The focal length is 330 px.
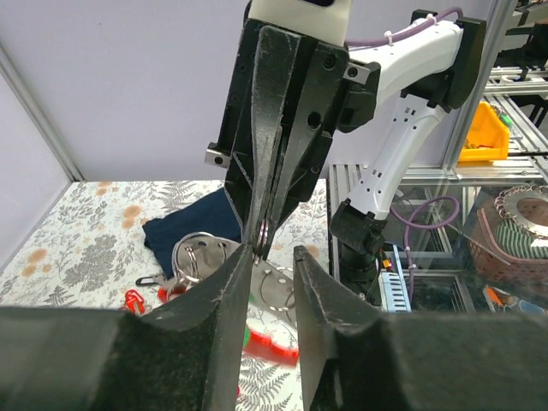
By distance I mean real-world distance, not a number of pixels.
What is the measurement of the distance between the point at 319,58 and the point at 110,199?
822 millimetres

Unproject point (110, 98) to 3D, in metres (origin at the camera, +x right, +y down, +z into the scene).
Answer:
(-0.401, -0.270, 0.796)

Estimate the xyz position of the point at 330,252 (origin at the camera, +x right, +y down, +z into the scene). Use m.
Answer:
(0.111, 0.087, 0.685)

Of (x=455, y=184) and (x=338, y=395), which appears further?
(x=455, y=184)

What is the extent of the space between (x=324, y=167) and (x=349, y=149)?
82 millimetres

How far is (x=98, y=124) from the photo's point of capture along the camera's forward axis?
2.788 ft

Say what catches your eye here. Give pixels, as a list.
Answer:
- thin silvery metal keyring (264,231)
- dark navy folded cloth (192,227)

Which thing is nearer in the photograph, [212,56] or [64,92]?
[212,56]

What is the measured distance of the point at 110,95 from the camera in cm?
79.1

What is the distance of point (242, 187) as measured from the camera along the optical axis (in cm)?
21.3

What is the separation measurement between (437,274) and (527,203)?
0.969ft

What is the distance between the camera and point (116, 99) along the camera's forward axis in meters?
0.798

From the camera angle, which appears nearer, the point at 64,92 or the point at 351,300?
the point at 351,300

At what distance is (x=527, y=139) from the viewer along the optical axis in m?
0.915

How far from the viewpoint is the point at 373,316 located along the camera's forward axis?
0.239ft

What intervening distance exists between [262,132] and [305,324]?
0.111 m

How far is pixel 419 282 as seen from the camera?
2.042 ft

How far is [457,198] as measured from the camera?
77.5 cm
